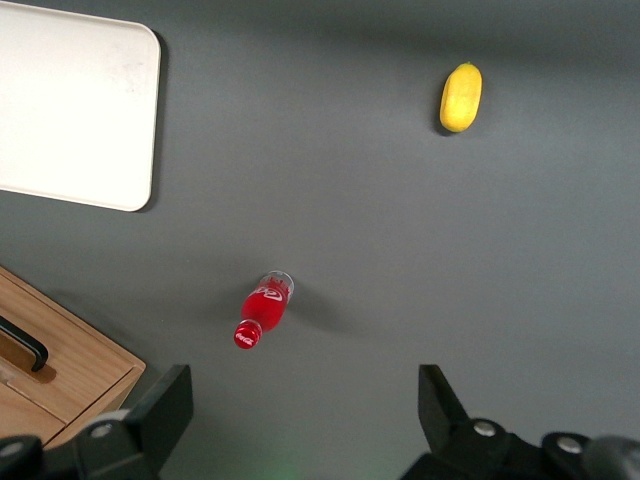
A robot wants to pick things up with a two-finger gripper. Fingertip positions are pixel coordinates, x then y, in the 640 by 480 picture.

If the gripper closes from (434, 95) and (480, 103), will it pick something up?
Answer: Yes

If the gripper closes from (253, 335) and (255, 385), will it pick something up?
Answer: No

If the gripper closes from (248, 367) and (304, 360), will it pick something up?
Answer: No

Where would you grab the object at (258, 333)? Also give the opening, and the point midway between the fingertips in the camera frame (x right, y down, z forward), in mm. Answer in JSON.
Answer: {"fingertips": [[233, 317], [270, 337]], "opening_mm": 49, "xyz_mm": [-86, 103, 457]}

